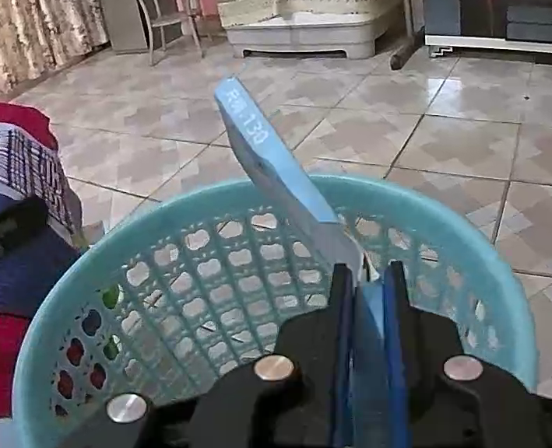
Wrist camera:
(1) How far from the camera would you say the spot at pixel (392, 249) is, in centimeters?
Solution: The spot at pixel (392, 249) sits about 28 centimeters away.
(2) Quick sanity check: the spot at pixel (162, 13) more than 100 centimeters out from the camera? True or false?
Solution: true
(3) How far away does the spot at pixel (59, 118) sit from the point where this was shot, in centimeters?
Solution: The spot at pixel (59, 118) sits about 204 centimeters away.
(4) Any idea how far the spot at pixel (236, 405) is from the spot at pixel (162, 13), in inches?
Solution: I get 113 inches.
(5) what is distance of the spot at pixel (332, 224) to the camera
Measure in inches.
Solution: Its depth is about 5 inches.
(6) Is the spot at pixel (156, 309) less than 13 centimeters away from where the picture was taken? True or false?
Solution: false
